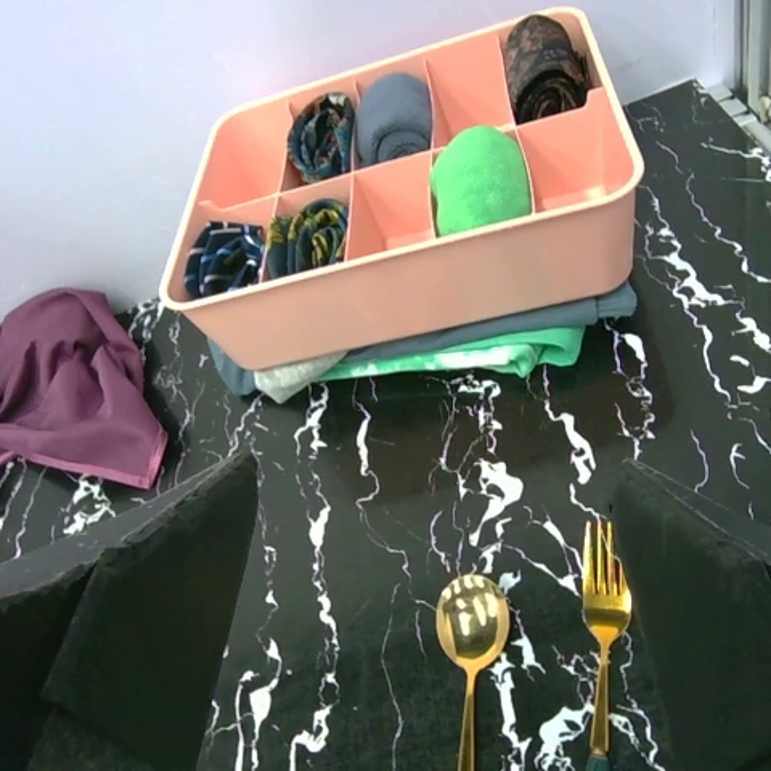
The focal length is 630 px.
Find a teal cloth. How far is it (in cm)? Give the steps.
Position in the image: (479, 175)
Endpoints: (432, 188), (526, 164)
Size in the image = √((526 - 432)² + (188 - 164)²) = 97 px
Physical size ≈ 6.0 cm
Distance from the camera = focal length × physical size / size in the image = 630 × 6.0 / 97 = 39.0 cm
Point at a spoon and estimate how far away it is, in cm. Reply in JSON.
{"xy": [471, 617], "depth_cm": 31.6}
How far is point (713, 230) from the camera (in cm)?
45.2
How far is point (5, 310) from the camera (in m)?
0.675
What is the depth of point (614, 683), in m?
0.302
